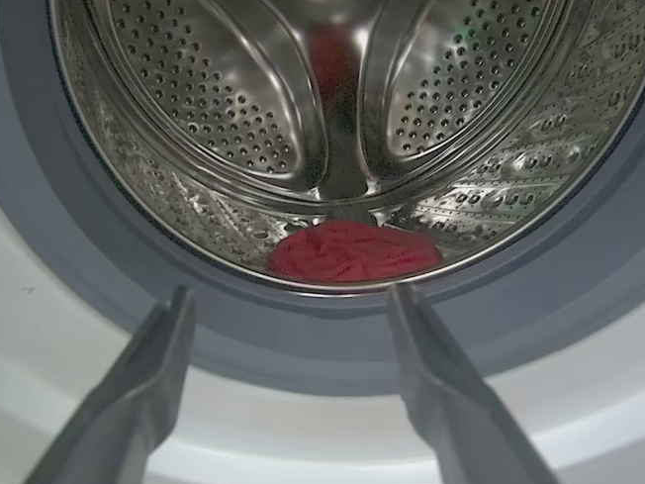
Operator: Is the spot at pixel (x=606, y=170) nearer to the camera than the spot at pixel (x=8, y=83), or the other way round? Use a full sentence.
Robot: In the depth comparison of the spot at pixel (x=8, y=83) and the spot at pixel (x=606, y=170), the closer one is the spot at pixel (x=8, y=83).
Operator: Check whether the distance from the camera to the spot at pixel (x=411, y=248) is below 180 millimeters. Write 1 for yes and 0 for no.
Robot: 0
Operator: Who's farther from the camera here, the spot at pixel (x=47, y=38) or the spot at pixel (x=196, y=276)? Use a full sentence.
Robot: Comparing the spot at pixel (x=196, y=276) and the spot at pixel (x=47, y=38), the more distant object is the spot at pixel (x=196, y=276).
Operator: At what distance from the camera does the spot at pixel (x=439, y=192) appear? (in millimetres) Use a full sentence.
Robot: The camera depth at the spot at pixel (x=439, y=192) is 610 millimeters.
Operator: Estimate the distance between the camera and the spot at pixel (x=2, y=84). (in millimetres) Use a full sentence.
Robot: The camera sees the spot at pixel (x=2, y=84) at a depth of 178 millimeters.
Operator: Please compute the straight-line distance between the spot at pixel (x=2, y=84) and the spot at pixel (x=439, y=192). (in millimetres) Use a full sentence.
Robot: Taking depth into account, the spot at pixel (x=2, y=84) and the spot at pixel (x=439, y=192) are 504 millimeters apart.
